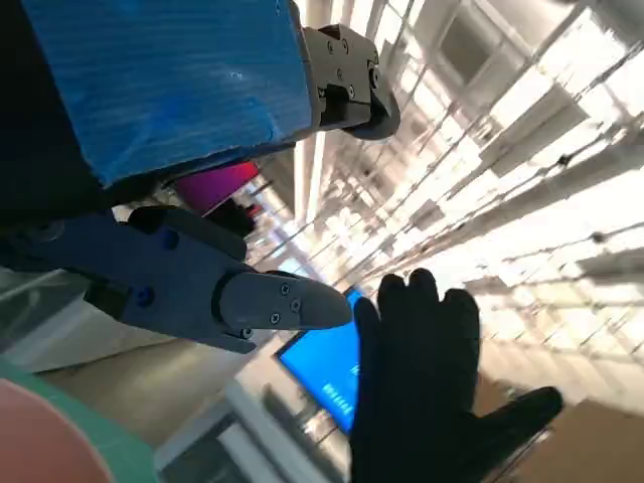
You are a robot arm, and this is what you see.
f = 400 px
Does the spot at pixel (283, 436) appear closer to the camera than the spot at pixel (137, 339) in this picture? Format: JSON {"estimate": true}
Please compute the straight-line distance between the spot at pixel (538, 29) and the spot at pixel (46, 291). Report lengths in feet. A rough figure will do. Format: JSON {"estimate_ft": 8}
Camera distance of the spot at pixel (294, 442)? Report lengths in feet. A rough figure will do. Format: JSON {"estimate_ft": 4}
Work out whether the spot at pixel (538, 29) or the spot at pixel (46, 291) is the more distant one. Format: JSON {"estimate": "spot at pixel (538, 29)"}
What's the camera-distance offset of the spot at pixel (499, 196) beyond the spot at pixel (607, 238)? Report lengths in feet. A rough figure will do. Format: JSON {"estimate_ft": 2}
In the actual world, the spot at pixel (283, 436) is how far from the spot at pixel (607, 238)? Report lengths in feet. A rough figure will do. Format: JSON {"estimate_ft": 9}
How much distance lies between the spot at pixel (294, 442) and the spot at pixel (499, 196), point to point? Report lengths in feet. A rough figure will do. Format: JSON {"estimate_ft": 9}
